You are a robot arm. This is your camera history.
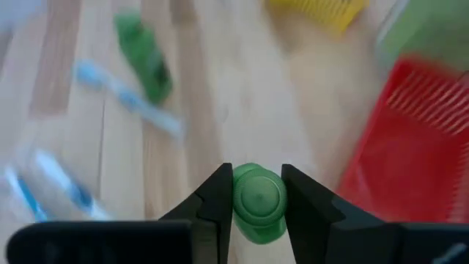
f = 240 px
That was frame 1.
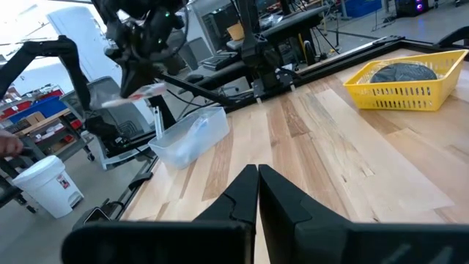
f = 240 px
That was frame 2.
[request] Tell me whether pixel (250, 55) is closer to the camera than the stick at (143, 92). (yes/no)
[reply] No
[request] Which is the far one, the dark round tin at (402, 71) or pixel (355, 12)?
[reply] Pixel (355, 12)
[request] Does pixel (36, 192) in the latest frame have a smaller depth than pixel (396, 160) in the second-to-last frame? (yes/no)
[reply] No
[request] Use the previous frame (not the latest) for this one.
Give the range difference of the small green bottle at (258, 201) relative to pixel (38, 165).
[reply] About -15.9 centimeters
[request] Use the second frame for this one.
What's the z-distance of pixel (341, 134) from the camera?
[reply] About 41.2 centimeters
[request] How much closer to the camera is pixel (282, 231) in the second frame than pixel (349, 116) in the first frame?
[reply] 19.3 centimeters
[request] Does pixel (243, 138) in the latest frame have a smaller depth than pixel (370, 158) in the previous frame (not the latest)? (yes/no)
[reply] No
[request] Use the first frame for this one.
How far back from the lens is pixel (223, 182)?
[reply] About 8.3 centimeters
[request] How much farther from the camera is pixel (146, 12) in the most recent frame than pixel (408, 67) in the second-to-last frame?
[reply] 25.1 centimeters
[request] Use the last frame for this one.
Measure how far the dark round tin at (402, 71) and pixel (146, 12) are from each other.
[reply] About 48.6 centimeters
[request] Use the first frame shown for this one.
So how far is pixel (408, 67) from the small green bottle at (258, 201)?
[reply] About 22.5 centimeters
